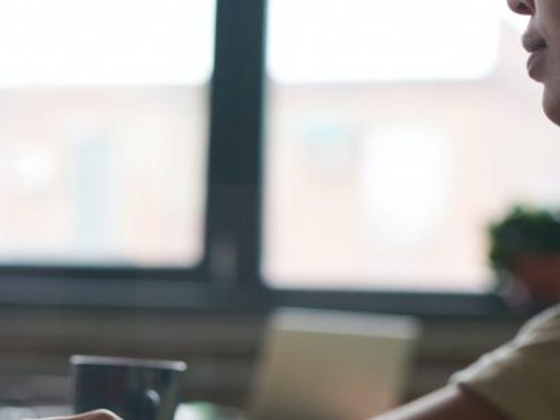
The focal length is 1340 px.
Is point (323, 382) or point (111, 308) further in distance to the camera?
point (111, 308)

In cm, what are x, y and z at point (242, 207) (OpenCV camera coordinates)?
(-11, -1, 393)

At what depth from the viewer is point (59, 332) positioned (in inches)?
148

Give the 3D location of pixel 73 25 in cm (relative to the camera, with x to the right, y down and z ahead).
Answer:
(-62, -55, 399)

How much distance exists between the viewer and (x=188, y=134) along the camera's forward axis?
3954 millimetres

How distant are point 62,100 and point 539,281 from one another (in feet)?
4.96

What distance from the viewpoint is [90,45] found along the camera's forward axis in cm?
398

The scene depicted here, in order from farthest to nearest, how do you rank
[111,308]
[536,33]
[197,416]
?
[111,308] > [197,416] > [536,33]

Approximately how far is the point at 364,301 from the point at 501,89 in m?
0.72

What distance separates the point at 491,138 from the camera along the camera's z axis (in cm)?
388

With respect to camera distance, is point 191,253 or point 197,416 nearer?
point 197,416

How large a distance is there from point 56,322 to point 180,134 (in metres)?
0.67

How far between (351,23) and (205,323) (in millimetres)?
961

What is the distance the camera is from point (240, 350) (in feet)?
12.1

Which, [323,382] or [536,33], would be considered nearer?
[536,33]

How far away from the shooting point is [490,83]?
3831 mm

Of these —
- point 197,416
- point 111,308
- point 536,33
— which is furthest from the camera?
point 111,308

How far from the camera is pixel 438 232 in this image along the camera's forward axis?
3894 millimetres

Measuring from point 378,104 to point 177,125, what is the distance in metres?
0.59

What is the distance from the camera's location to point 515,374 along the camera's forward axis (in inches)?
25.7

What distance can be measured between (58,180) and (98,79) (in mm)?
345

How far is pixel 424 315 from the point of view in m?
3.62
